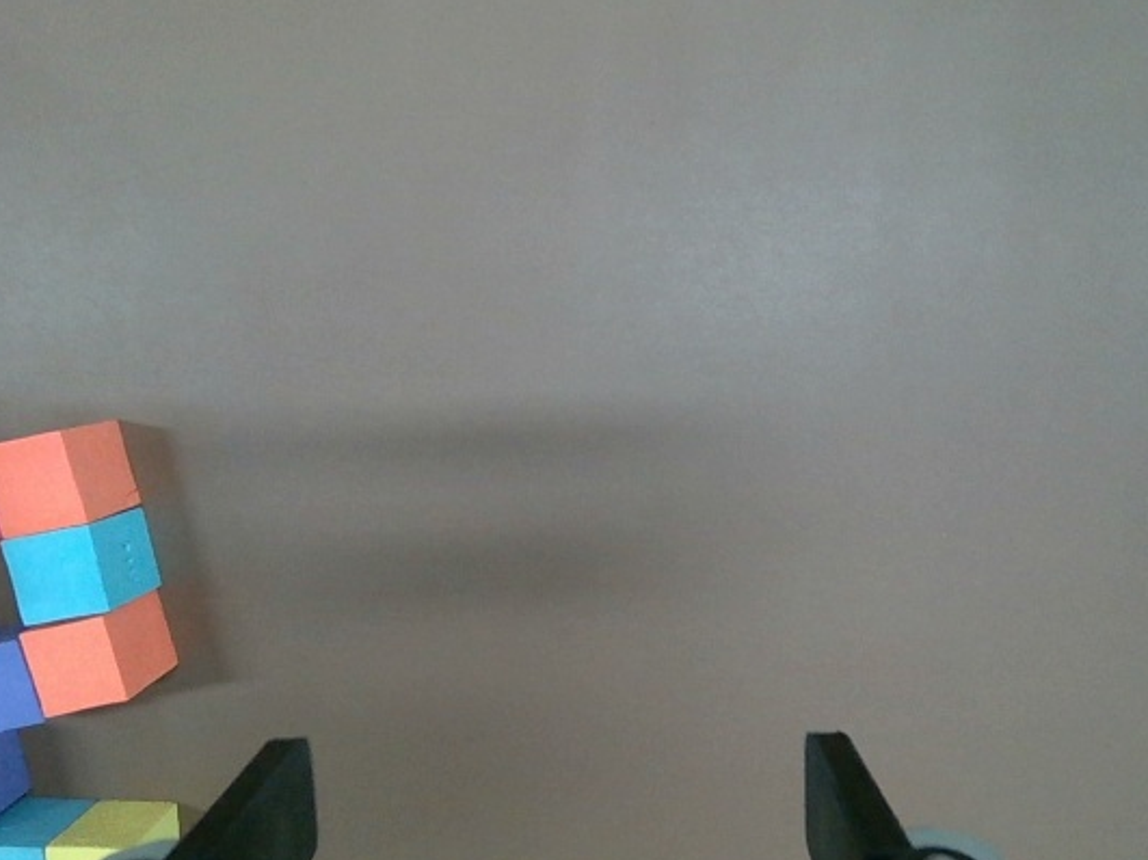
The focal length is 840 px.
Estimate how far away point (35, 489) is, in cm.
52.9
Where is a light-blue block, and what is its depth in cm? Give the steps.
Position in the image: (76, 571)
Opposite edges: (72, 528), (93, 614)
Apparent size = sqrt((93 - 72)^2 + (614 - 528)^2) = 89 px
True size: about 5.7 cm
Distance = focal length * true size / apparent size = 840 * 5.7 / 89 = 53.8 cm
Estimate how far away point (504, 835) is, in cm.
61.1
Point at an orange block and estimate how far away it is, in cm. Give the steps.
Position in the image: (65, 478)
Opposite edges: (49, 432), (68, 525)
Apparent size = sqrt((68 - 49)^2 + (525 - 432)^2) = 95 px
True size: about 6.1 cm
Distance = focal length * true size / apparent size = 840 * 6.1 / 95 = 53.9 cm
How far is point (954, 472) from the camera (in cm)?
55.9
